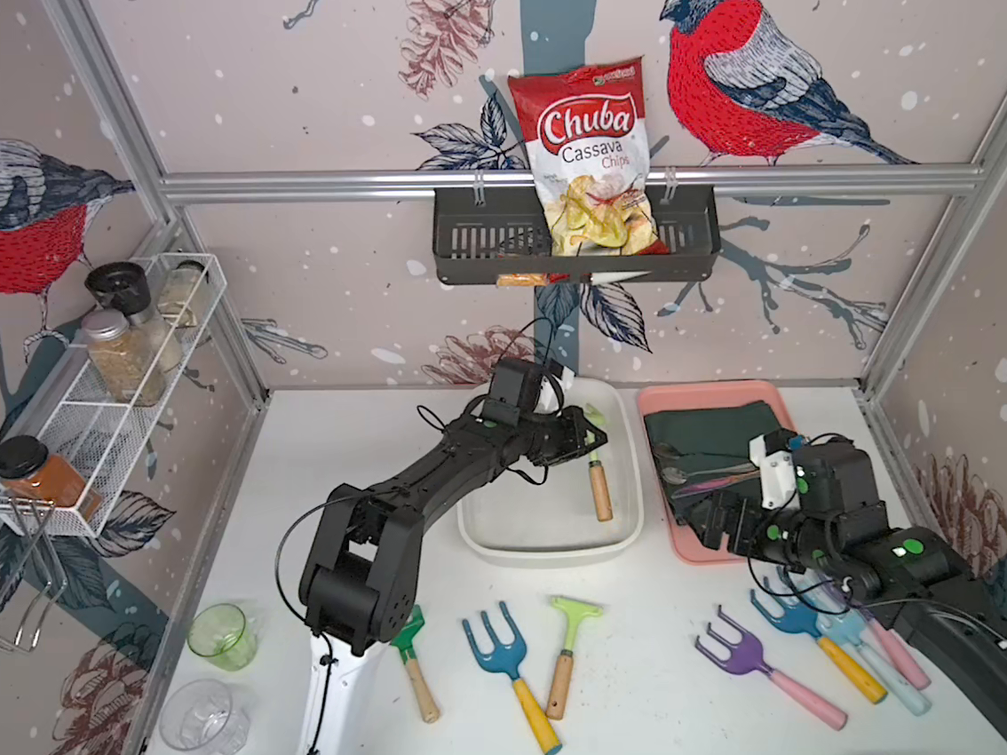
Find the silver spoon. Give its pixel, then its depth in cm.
(673, 475), 106.9 cm
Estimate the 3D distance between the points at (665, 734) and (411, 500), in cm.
48.8
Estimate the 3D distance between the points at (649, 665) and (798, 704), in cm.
19.7
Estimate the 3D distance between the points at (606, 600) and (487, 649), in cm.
18.9
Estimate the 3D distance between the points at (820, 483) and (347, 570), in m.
0.445
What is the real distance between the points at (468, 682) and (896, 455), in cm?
87.3
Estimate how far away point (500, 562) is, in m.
0.981
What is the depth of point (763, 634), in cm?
91.5
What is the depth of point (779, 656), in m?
0.892
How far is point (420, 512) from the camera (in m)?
0.605
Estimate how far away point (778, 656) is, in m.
0.892
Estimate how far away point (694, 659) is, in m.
0.892
